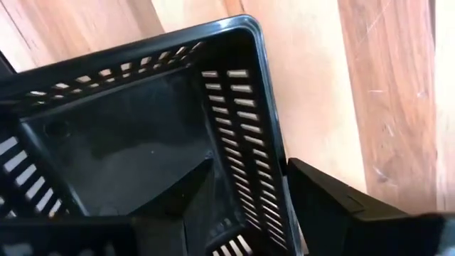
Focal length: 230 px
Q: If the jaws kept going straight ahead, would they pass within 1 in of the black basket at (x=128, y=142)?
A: nope
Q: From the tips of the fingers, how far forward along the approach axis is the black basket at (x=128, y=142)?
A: 3.0 cm
